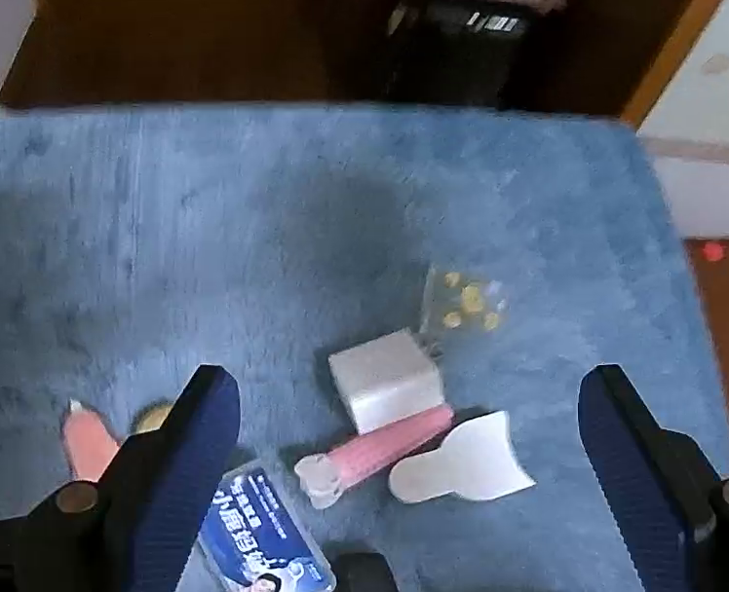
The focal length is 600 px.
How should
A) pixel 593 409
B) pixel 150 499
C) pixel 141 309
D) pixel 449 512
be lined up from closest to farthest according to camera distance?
pixel 150 499 → pixel 593 409 → pixel 449 512 → pixel 141 309

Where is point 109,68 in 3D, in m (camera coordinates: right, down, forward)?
(-0.621, -0.525, 1.271)

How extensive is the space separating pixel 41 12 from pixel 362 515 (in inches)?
57.91

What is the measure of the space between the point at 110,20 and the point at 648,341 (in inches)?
56.53

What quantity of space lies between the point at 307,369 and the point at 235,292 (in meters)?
0.07

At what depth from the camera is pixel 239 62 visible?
131.4cm

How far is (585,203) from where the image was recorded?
0.44 m

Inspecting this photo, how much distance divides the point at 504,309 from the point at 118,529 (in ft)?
1.16

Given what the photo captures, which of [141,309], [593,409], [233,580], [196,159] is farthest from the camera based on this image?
[196,159]

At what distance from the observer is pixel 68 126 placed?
0.43 m

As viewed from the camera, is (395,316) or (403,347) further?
(395,316)

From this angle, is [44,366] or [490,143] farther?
[490,143]

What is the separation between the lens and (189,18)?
132.1 centimetres

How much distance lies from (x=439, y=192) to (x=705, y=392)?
0.827 ft

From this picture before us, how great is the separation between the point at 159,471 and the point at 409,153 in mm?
392

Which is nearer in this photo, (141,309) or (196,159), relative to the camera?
(141,309)

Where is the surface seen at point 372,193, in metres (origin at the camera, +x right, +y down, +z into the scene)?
(0.006, -0.074, 0.431)

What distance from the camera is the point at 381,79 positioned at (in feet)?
3.86

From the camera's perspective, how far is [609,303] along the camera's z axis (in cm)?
41.1

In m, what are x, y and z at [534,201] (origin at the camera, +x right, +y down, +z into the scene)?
(0.130, -0.071, 0.440)

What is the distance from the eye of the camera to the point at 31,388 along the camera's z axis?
351mm

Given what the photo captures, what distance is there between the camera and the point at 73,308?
0.38 meters

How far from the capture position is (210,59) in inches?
51.55
